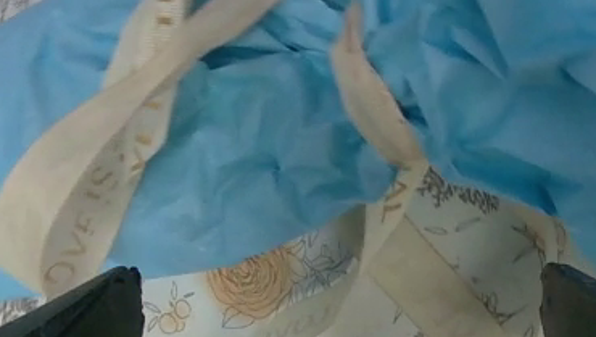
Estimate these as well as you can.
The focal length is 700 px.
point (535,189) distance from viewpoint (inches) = 7
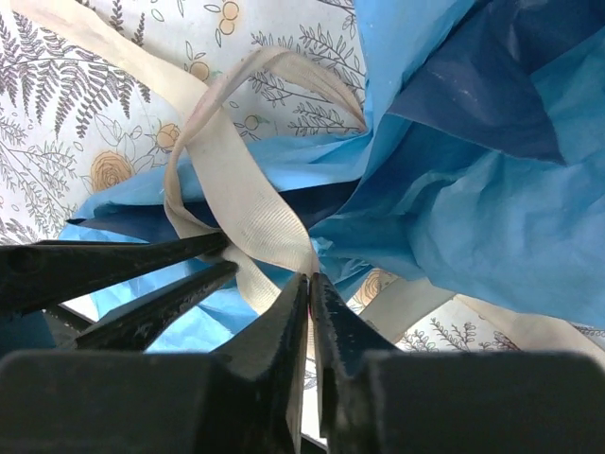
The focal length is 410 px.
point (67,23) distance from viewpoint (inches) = 10
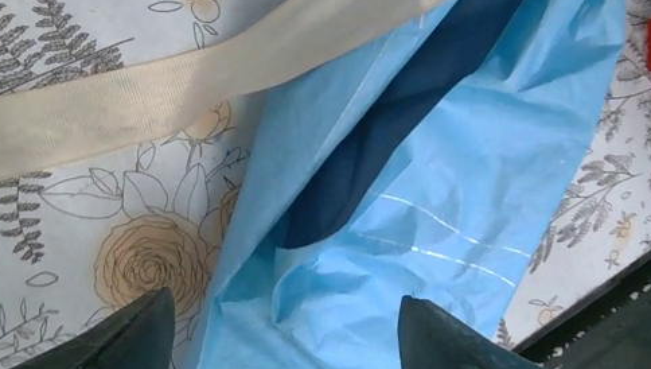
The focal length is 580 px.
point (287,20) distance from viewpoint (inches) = 7
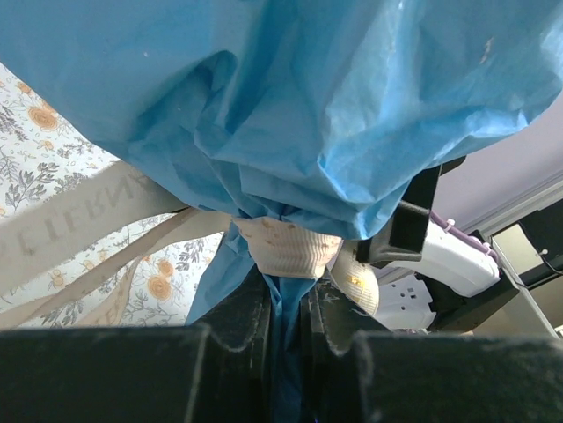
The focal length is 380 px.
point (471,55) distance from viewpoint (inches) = 3
